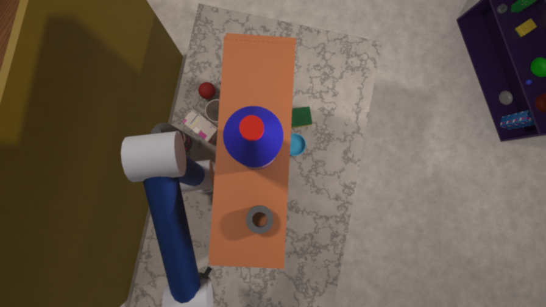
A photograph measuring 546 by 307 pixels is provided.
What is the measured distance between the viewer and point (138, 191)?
1825mm

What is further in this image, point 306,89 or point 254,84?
point 306,89

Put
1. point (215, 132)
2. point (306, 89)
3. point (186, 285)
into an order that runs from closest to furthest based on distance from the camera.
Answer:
point (186, 285), point (215, 132), point (306, 89)

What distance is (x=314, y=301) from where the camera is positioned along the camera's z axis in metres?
1.291

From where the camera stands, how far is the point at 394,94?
7.060 feet

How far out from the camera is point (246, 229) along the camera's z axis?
0.698 meters

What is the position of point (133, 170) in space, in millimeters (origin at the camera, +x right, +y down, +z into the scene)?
(-284, 34, 670)

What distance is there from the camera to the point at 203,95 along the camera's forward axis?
128.5 cm

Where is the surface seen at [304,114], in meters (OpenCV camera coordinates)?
(0.128, -0.157, 1.314)

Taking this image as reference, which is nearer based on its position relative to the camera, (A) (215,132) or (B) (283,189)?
(B) (283,189)

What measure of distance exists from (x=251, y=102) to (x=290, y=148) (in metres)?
0.628

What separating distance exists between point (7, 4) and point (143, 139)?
1.607 metres

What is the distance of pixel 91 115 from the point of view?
1.199m

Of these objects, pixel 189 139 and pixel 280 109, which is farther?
pixel 189 139

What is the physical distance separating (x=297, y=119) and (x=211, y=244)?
29.01 inches

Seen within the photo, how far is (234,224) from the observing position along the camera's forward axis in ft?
2.289

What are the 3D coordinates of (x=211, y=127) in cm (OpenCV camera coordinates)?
(-23.3, -9.9, 125.4)

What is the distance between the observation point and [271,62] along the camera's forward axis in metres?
0.726

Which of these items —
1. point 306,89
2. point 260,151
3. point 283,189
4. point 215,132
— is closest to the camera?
point 260,151

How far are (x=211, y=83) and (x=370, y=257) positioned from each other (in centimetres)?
147.3

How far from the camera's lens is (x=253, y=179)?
2.316 feet

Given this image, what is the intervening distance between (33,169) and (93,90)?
358 mm

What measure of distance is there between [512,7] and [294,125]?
1.581 meters
